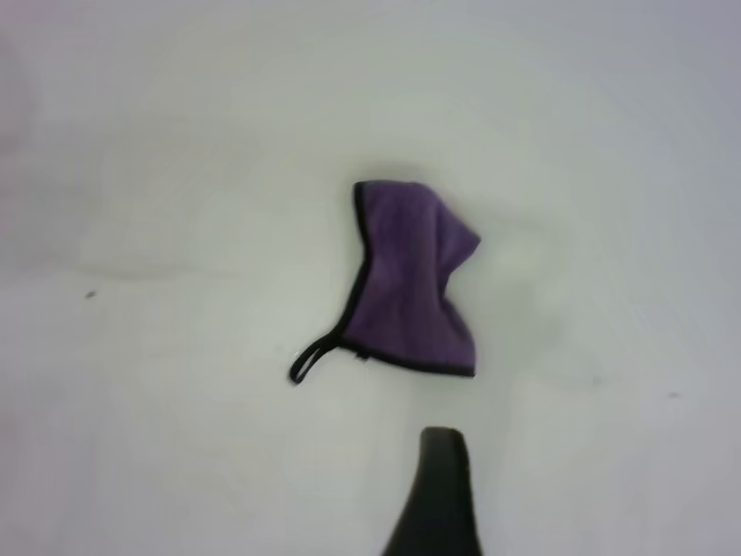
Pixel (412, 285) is 1.0 inches above the work surface.
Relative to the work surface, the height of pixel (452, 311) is 0.9 inches.
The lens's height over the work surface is 20.1 inches.
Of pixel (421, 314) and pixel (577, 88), pixel (421, 314) is higher.
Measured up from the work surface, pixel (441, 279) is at 0.7 inches.
